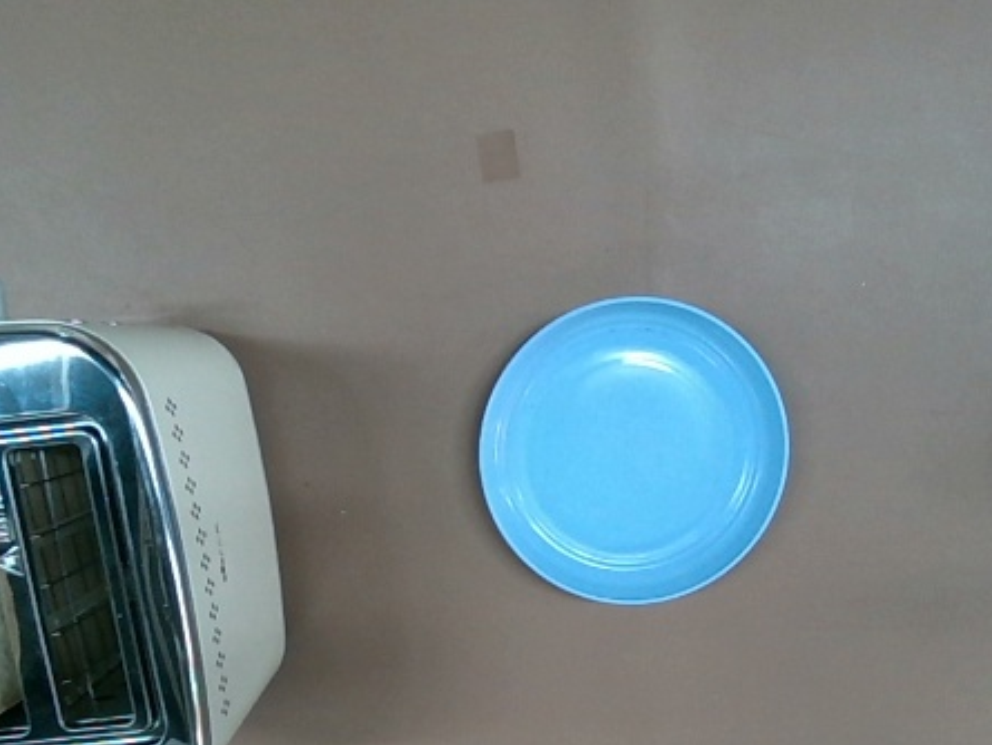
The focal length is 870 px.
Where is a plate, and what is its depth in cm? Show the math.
Location: (634, 449)
Opposite edges: (480, 450), (788, 450)
Size in pixels = 788 - 480 = 308 px
Physical size ~ 19.9 cm
Distance = focal length * physical size / size in pixels = 870 * 19.9 / 308 = 56.2 cm
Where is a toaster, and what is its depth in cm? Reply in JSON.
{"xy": [103, 444], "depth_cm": 39.1}
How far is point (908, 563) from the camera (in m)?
0.592
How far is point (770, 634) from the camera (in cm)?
60.1
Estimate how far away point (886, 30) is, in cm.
52.7
